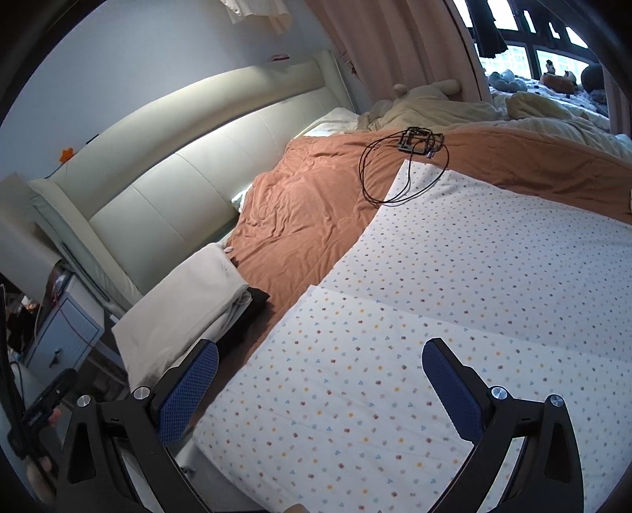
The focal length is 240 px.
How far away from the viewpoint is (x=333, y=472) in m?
0.19

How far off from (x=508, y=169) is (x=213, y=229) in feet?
3.48

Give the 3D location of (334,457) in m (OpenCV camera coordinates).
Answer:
(0.016, 0.203, 0.207)

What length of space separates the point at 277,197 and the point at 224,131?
475 mm

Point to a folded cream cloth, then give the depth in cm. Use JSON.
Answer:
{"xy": [189, 292], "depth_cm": 45.7}

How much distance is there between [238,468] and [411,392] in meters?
0.24

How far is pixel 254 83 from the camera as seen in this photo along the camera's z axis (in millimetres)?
934

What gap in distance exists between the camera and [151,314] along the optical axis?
44.7cm

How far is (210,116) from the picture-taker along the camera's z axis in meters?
0.84

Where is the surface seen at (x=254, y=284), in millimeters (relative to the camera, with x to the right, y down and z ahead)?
(-148, 30, 533)

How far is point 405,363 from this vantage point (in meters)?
0.27

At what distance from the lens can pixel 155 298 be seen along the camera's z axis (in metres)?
0.47

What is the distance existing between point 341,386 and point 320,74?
68.61 inches

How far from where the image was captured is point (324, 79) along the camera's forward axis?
1.25 m

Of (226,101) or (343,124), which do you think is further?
(343,124)

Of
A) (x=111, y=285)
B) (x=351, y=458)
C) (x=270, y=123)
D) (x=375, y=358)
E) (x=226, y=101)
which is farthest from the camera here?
(x=270, y=123)

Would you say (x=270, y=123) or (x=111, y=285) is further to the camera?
(x=270, y=123)

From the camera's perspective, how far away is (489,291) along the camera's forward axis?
0.29 metres
